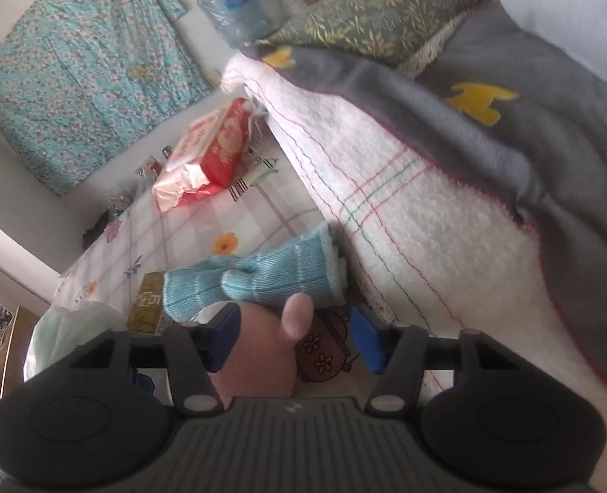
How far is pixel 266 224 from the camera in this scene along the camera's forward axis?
0.924 feet

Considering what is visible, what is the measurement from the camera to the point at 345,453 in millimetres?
46

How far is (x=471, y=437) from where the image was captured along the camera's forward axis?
0.045 meters

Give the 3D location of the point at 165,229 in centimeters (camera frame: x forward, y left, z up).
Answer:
(38.5, 17.9, 2.2)

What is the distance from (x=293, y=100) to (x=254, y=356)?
192 mm

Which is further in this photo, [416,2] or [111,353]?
[416,2]

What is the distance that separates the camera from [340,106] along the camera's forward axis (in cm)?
20.3

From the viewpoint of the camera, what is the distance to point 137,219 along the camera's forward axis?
0.462 metres

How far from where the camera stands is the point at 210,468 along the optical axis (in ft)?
0.134

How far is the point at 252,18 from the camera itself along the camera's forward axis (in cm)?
122.7

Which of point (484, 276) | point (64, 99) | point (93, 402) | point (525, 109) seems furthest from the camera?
point (64, 99)

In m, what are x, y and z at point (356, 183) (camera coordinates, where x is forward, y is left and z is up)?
(0.167, -0.029, 0.034)

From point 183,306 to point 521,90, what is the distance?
316 millimetres

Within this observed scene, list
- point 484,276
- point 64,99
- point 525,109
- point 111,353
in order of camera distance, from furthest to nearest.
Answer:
point 64,99 > point 525,109 > point 484,276 > point 111,353

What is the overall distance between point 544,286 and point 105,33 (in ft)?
6.304

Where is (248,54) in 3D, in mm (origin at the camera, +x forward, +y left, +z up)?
(358, 71, 253)

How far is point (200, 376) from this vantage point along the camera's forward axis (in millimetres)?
65

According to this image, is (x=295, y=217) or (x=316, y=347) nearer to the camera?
(x=316, y=347)

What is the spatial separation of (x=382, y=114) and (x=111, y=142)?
185.6 cm

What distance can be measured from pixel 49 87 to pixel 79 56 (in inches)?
10.22

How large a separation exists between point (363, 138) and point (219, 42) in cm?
169.2

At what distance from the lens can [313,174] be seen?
0.195 metres

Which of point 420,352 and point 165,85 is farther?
point 165,85
